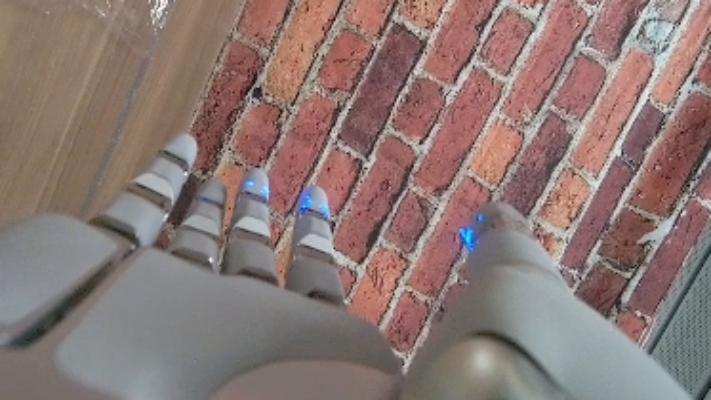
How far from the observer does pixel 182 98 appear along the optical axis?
52.6 centimetres

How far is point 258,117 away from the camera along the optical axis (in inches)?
24.73

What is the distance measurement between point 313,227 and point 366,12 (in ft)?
1.82

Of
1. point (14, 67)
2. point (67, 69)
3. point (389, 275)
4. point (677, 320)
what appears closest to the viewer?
point (14, 67)

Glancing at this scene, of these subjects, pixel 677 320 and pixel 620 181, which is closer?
pixel 620 181

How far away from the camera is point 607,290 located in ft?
2.54

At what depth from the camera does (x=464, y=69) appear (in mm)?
666

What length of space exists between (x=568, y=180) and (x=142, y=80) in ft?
2.12

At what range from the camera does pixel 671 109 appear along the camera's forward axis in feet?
2.49

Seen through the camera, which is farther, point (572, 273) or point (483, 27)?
point (572, 273)

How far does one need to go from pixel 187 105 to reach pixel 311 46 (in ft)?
0.66

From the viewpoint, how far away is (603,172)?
2.431ft

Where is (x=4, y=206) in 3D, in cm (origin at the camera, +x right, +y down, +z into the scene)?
(-23.3, 0.4, 25.2)

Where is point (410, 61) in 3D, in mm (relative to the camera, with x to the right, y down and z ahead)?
(79, -195, 651)

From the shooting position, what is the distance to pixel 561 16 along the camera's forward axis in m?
0.68

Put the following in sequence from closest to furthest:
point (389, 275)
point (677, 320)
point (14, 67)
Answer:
point (14, 67) → point (389, 275) → point (677, 320)

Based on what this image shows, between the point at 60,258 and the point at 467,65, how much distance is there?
2.196ft

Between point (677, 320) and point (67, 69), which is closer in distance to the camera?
point (67, 69)

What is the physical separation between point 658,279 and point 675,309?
0.84 metres

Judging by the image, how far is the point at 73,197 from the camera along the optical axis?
34.3 cm

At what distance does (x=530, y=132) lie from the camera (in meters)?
0.70

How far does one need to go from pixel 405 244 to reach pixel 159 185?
600mm

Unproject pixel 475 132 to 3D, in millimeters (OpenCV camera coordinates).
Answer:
(180, -99, 686)
